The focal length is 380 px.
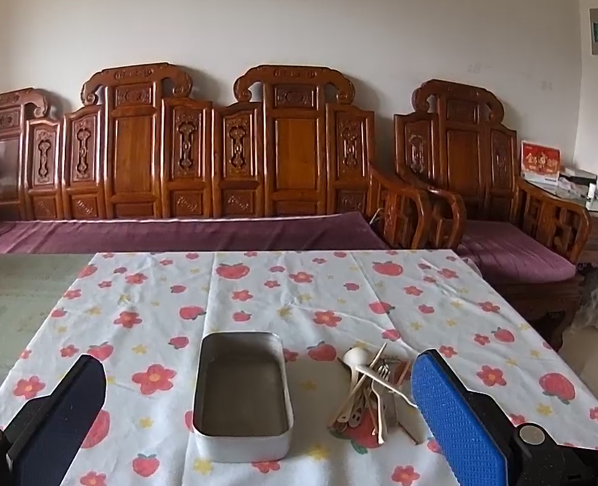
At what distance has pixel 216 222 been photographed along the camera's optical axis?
1.489 m

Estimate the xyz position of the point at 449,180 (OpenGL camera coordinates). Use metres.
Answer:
(0.715, 0.293, -1.675)

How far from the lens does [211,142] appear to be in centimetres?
153.1

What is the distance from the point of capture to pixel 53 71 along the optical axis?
4.530ft

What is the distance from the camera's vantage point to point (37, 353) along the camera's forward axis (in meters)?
0.534

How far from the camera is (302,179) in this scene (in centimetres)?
160.2

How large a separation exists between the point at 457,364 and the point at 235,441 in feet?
1.343

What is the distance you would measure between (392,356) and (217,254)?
529 millimetres

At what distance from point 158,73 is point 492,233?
5.221ft

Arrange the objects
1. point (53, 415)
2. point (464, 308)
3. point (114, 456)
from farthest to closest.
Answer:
point (464, 308), point (114, 456), point (53, 415)

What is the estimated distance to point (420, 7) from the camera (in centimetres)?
147.6

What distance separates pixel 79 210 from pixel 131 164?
1.063ft

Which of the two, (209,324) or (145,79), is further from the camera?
(145,79)

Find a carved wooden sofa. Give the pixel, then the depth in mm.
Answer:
(197, 174), 1545 mm

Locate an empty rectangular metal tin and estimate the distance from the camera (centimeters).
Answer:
[241,396], 51.3 centimeters

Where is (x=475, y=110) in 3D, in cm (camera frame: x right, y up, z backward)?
(87.2, 64.0, -163.4)

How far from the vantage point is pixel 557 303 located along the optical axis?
4.104 ft

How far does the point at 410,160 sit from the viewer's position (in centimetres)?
164.9
